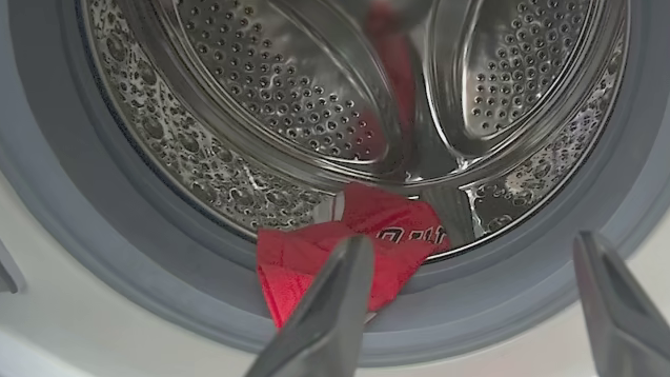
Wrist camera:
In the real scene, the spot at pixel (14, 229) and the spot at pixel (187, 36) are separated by 353 millimetres, point to point.
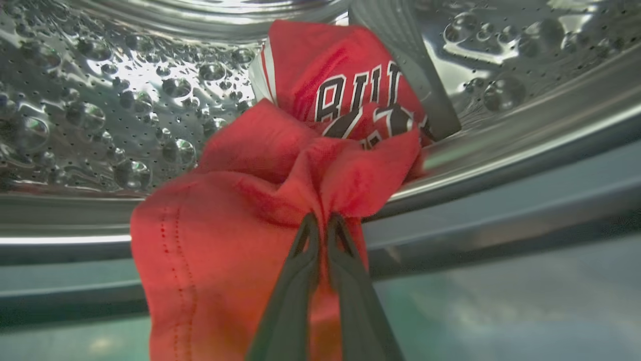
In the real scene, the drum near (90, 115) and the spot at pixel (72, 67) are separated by 49 millimetres, point to point.
